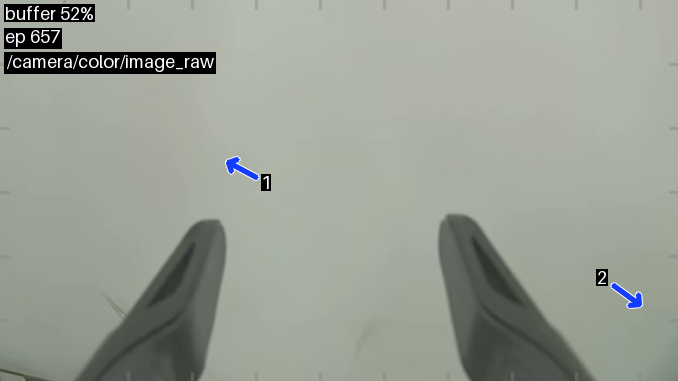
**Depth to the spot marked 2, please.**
~37.9cm

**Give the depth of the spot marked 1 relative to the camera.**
~42.6cm

